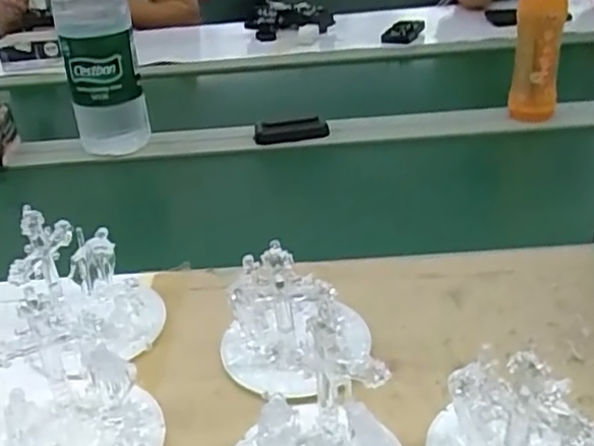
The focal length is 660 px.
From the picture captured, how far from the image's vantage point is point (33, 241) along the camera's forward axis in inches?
23.38

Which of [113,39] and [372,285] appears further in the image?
[113,39]

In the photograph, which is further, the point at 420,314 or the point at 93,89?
the point at 93,89

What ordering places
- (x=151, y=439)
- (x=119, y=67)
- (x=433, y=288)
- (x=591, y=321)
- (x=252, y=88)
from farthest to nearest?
(x=252, y=88), (x=119, y=67), (x=433, y=288), (x=591, y=321), (x=151, y=439)

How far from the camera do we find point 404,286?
0.661 metres

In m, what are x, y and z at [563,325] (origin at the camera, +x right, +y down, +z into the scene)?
(0.236, 0.090, 0.590)

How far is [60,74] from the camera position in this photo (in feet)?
4.335

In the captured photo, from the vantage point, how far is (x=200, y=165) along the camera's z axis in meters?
0.967

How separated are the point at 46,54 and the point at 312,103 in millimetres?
571

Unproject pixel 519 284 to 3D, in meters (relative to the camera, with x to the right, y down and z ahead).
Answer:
(0.214, 0.059, 0.643)

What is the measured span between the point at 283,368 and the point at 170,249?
1.676 feet

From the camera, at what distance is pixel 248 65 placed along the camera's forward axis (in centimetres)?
130.5

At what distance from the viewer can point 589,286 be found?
2.073 ft

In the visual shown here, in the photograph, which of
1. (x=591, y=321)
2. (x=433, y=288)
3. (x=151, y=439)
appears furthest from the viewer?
(x=433, y=288)

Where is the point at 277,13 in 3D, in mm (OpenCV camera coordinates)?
(-42, -443, 1401)

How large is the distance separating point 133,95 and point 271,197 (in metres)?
0.248

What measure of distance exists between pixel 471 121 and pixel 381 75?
34.1 cm

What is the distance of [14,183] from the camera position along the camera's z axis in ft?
3.140

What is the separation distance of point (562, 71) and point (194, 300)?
3.137ft

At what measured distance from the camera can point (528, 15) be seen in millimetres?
891

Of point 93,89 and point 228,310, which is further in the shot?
point 93,89

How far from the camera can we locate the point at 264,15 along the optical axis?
4.547ft

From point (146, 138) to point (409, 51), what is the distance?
1.814 ft
